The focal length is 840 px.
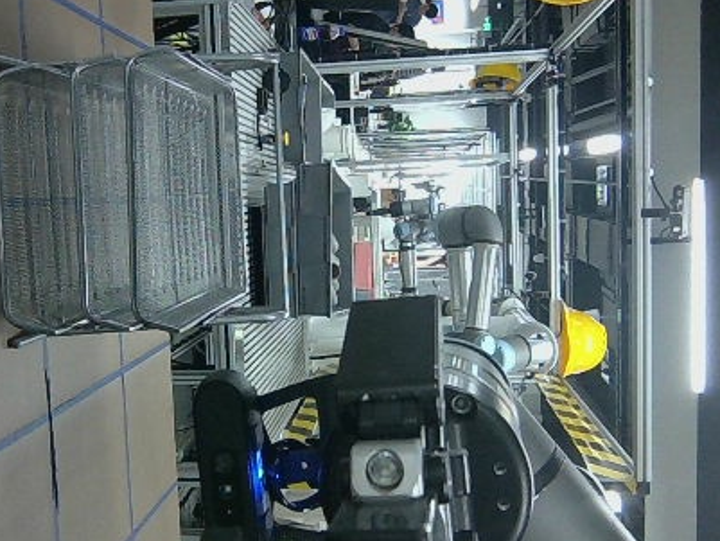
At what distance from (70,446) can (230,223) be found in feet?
1.03

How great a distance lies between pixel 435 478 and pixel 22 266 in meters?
0.68

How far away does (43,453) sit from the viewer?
863 mm

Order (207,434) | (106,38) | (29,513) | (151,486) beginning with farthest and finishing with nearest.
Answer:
(151,486) > (106,38) > (29,513) > (207,434)

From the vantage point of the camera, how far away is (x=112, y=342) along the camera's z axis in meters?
1.06

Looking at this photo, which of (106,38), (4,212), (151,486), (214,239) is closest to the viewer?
(4,212)

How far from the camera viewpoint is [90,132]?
790mm

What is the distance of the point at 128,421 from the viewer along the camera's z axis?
110.1 cm

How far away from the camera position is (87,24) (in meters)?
1.03

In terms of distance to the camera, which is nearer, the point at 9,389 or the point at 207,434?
the point at 207,434

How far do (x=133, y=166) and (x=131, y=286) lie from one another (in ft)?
0.37

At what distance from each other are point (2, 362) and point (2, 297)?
6.8 centimetres

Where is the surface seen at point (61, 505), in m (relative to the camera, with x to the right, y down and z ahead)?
(-0.328, 0.259, 0.901)

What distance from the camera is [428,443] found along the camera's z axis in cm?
20.4

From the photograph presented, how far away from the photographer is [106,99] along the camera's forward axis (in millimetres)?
787

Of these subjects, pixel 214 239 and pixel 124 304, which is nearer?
pixel 124 304

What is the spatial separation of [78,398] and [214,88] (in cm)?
39.0

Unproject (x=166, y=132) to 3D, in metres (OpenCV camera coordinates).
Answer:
(-0.196, -0.140, 0.837)

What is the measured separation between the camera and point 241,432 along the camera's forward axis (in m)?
0.30

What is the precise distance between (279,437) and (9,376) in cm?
58.8

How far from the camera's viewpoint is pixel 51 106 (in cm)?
80.3

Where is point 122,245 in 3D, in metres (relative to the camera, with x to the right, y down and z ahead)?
(-0.231, -0.024, 0.803)

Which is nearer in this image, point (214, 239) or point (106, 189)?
point (106, 189)
